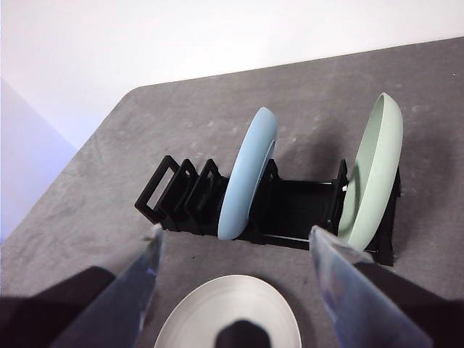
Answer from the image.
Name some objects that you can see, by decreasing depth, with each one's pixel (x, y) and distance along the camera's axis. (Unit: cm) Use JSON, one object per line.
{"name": "black dish rack", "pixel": [283, 212], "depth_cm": 51.2}
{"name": "white plate", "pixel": [197, 320], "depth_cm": 45.1}
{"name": "white plate", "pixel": [257, 146], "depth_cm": 37.9}
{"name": "light green plate", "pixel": [370, 184], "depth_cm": 29.4}

